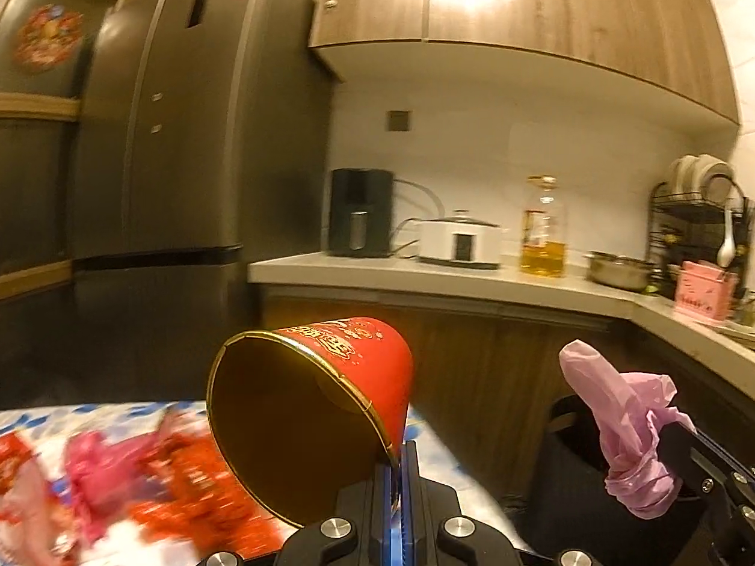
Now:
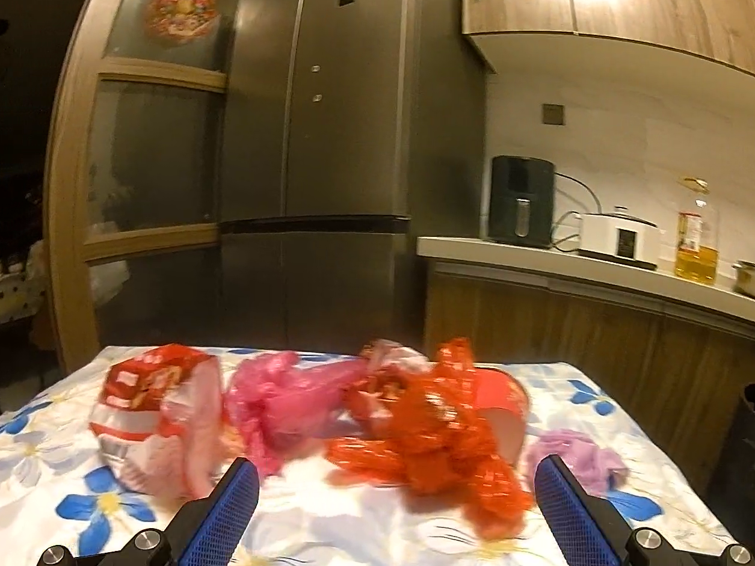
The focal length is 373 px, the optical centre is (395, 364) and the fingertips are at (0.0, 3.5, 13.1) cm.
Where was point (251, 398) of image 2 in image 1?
[72, 477]
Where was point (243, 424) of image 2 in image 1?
[72, 498]
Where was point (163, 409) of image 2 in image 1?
[5, 506]
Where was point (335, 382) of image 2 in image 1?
[130, 457]
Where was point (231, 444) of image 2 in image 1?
[63, 519]
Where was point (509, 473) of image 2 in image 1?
[268, 525]
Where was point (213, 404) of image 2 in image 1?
[40, 493]
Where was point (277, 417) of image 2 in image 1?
[92, 492]
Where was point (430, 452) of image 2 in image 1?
[196, 518]
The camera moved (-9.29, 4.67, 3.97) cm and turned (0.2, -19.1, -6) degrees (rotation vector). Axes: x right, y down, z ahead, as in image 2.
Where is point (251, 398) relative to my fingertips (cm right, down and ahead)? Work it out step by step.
Same point in image 1: (72, 477)
Lens distortion: too large to triangulate
Depth: about 25.3 cm
Right of the camera: about -10.3 cm
Down from the camera: about 2.4 cm
Offset = (right, down, depth) - fingertips = (-10.3, 2.4, 25.3) - (0.0, 3.5, 13.1) = (-10.3, -1.1, 12.2) cm
If I closed now, would that point be between the fingertips? no
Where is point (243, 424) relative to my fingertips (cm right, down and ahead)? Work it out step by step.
Same point in image 1: (72, 498)
Lens distortion: too large to triangulate
Depth: about 24.9 cm
Right of the camera: about -10.9 cm
Down from the camera: about 4.3 cm
Offset = (right, down, depth) - fingertips = (-10.9, 4.3, 24.9) - (0.0, 3.5, 13.1) = (-10.9, 0.8, 11.8) cm
If I closed now, would that point be between the fingertips? no
